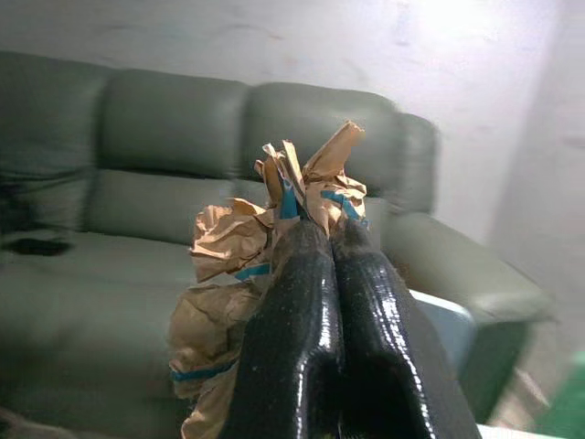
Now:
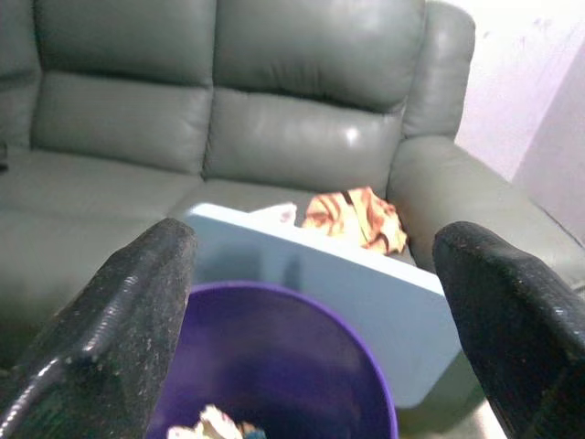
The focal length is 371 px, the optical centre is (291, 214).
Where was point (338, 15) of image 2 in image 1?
[337, 125]
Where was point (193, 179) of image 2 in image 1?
hidden
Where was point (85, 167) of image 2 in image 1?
[134, 245]
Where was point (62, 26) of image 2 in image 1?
[120, 136]
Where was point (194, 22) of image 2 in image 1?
[226, 131]
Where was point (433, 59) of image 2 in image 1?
[409, 156]
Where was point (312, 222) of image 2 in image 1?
hidden
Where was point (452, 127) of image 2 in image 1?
[427, 205]
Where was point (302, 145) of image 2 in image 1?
hidden
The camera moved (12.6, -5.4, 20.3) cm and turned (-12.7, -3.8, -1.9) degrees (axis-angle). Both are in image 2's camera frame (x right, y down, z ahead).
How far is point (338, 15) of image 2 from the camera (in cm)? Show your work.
Match in image 1: (337, 125)
Lens distortion: small
Corrected for the turn = (337, 125) rotated by (12.7, 3.8, 1.9) degrees = (372, 32)
Disparity in x = 372 - 338 = 34 px
Pixels from centre = 372 - 291 = 81 px
Depth = (focal length × move right - pixels from centre × move ahead) / disparity = (371 × 12.6 - 81 × 20.3) / 34 = (4674.6 - 1644.3) / 34 = 3030.3 / 34 = 89.1 cm
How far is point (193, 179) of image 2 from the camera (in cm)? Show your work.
Match in image 1: hidden, so can't triangulate
Depth by eye ≈ 99.9 cm
